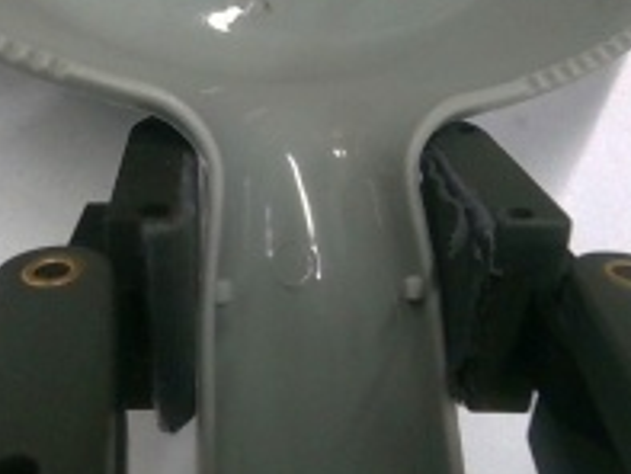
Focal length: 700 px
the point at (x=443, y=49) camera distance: 12cm.
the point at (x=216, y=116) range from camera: 10cm.
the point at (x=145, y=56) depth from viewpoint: 11cm.
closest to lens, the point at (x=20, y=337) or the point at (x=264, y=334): The point at (x=20, y=337).
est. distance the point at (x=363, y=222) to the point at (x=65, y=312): 4cm.
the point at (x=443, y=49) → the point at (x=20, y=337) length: 9cm.
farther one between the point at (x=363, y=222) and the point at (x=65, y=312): The point at (x=363, y=222).
